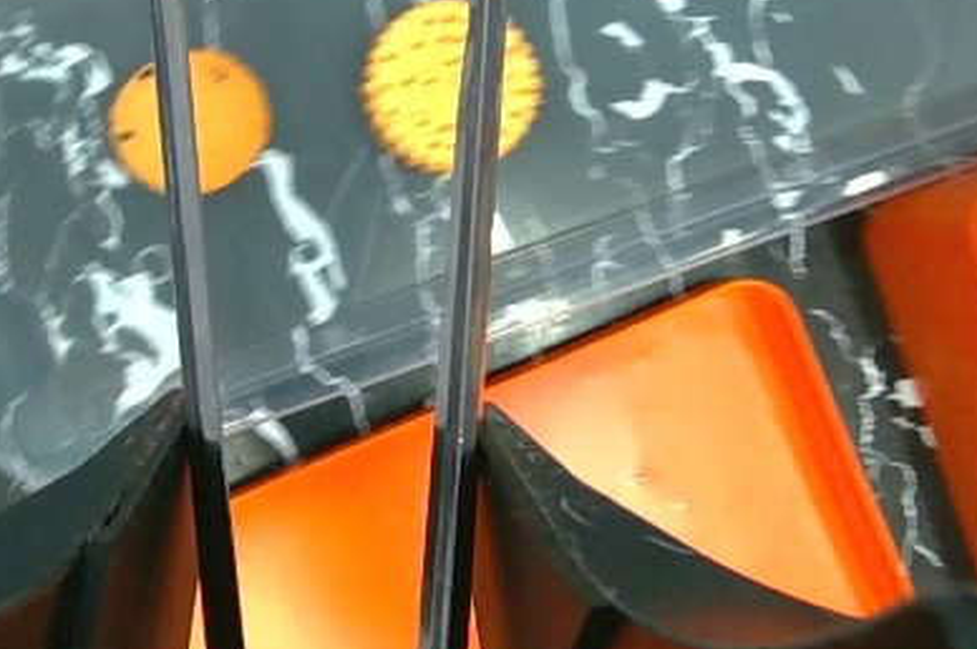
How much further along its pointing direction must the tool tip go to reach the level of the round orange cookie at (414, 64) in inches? 6 in.
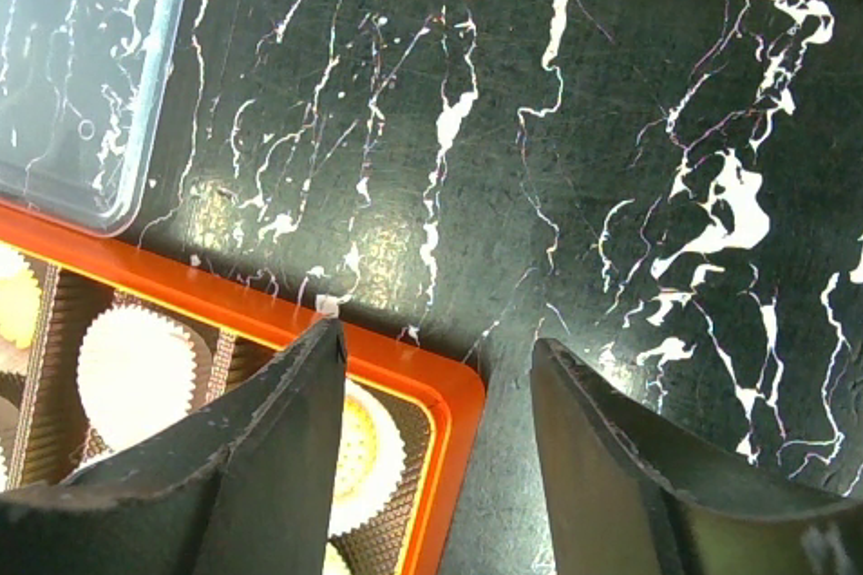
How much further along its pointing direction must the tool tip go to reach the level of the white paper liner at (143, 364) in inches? 4 in.
